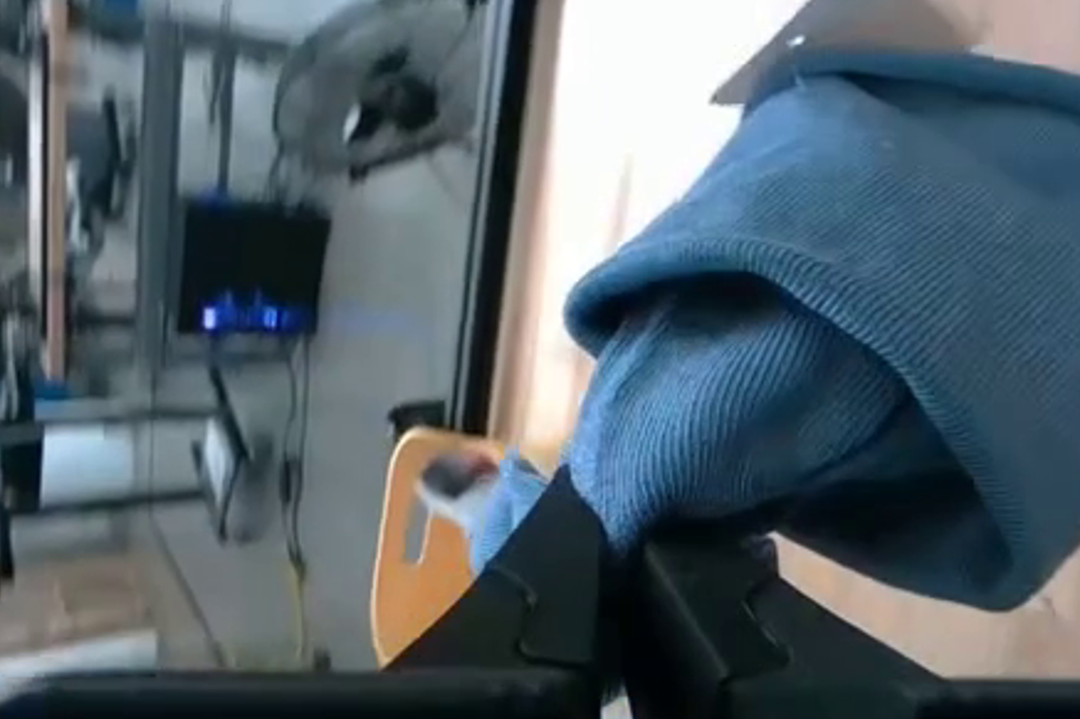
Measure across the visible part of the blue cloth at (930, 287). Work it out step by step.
Actual size ≈ 8.4 cm
Endpoints: (886, 582), (965, 54)
Apparent size = √((965 − 886)² + (582 − 54)²) = 534 px
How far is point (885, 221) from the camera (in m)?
0.100
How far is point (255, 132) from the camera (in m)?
2.966
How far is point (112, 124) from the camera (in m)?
2.990
